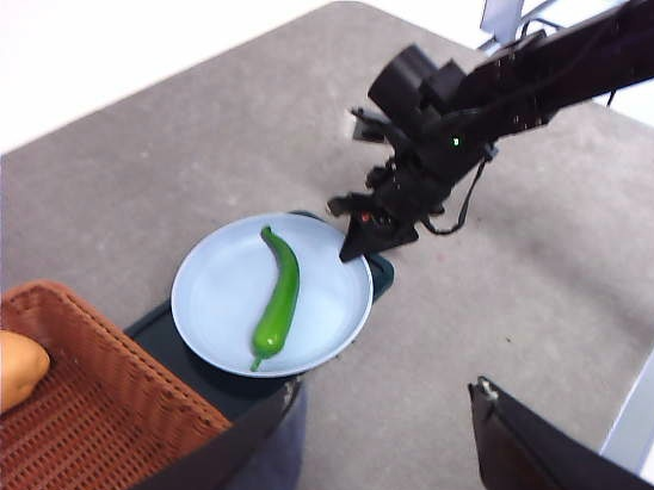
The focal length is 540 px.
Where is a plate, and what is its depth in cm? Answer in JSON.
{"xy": [221, 293], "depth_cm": 58.6}
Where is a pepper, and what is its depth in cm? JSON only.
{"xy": [277, 303], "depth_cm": 56.1}
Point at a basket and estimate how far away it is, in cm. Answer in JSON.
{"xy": [84, 405], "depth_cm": 48.0}
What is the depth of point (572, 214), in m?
0.721
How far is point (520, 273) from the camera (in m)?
0.645
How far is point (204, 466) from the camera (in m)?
0.088
